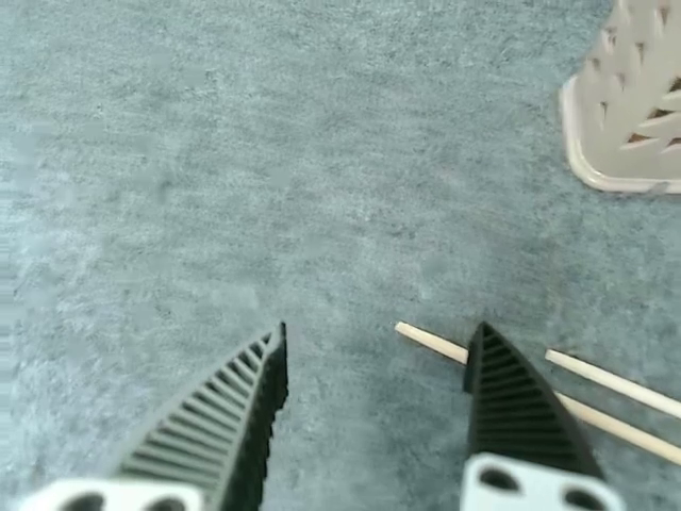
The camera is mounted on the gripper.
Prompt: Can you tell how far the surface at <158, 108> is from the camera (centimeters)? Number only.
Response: 21.8

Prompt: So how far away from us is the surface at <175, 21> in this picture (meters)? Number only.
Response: 0.229

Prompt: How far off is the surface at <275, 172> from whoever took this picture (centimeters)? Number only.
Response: 20.9

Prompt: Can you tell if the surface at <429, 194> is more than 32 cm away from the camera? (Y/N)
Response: N

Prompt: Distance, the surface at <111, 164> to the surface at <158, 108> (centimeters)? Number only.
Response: 3.3

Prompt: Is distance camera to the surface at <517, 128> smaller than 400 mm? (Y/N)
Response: Y

